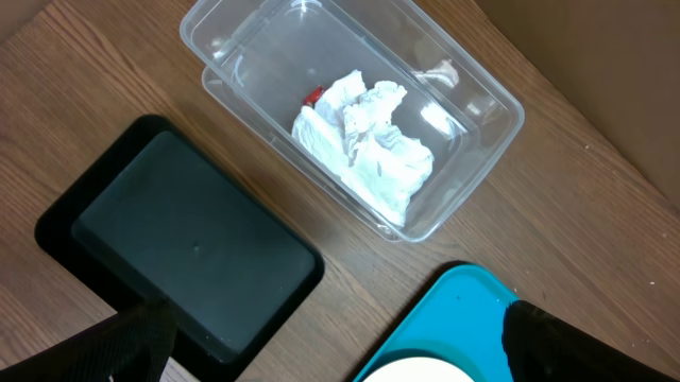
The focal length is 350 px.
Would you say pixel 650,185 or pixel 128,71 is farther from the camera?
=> Pixel 650,185
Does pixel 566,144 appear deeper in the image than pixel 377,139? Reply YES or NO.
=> YES
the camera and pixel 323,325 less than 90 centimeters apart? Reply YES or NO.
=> YES
